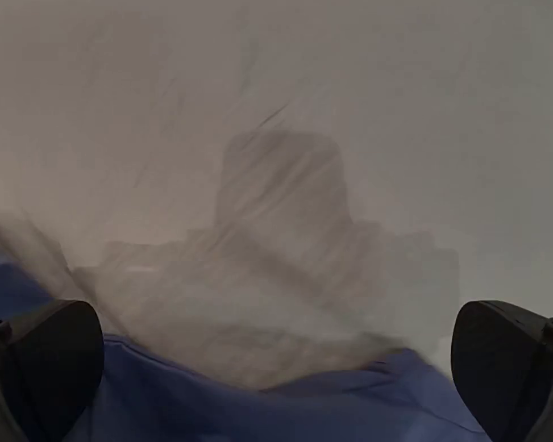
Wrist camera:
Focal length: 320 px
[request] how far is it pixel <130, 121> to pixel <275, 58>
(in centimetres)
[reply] 7.7
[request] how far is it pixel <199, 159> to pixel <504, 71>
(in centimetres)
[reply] 21.5
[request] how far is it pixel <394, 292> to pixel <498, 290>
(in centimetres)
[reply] 6.5
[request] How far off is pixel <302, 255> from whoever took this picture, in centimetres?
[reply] 13.2
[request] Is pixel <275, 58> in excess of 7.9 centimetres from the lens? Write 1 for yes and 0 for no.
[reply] 1
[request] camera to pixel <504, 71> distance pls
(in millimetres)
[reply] 175
